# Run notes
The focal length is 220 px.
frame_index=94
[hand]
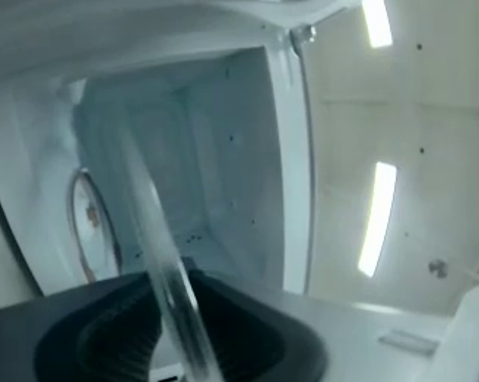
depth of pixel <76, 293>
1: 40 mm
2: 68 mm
2
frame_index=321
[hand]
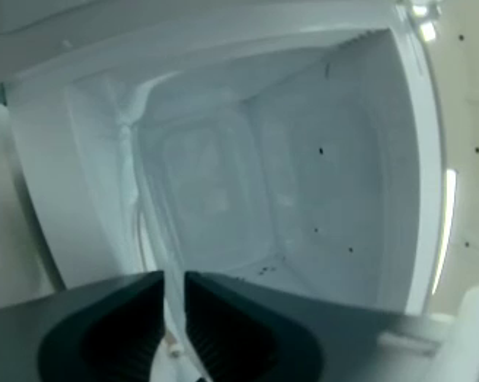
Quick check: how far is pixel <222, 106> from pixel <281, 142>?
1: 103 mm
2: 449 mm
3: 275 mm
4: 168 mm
1
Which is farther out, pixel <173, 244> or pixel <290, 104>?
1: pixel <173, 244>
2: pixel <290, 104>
1
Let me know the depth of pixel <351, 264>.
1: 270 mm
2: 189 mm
1
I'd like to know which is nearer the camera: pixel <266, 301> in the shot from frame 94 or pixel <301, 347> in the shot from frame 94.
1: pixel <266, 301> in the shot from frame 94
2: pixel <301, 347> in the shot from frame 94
2
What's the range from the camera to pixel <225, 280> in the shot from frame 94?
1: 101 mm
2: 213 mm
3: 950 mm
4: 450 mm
1
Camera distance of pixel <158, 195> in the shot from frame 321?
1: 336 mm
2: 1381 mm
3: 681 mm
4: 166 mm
1
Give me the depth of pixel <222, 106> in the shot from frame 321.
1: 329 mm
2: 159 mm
1
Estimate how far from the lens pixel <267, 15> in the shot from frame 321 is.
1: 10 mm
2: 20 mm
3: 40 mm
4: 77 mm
4
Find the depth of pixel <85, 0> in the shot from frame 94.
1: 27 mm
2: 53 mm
2
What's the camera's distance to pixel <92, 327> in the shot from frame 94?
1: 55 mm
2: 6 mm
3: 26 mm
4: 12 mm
1
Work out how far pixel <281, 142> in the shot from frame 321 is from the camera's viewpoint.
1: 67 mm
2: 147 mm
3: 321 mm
3
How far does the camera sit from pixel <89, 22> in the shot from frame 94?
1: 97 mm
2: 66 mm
2
